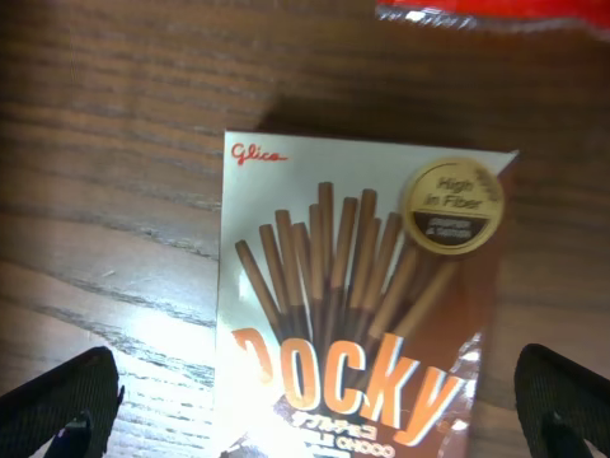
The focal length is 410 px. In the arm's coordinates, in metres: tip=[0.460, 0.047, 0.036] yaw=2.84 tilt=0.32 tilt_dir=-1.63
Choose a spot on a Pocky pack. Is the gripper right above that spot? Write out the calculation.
Pocky pack: at (351, 332)
Spot straight below the gripper: (316, 340)
Offset right in the picture ≈ 0.010 m
Offset up in the picture ≈ 0.003 m
Picture right, in the arm's axes = (cos(yaw), sin(yaw)) = (cos(2.84), sin(2.84)) = (-0.955, 0.297)
Picture up, in the arm's axes = (-sin(yaw), cos(yaw)) = (-0.297, -0.955)
Move = offset right · picture right + offset up · picture up = 0.010 · (-0.955, 0.297) + 0.003 · (-0.297, -0.955) = (-0.010, 0.000) m
New position = tip + move = (0.460, 0.047) + (-0.010, 0.000) = (0.450, 0.047) m
Length of the move = √((-0.010)² + 0.000²) = 0.010 m
Lined up (within 0.02 m)? 0.010 < 0.02, so yes
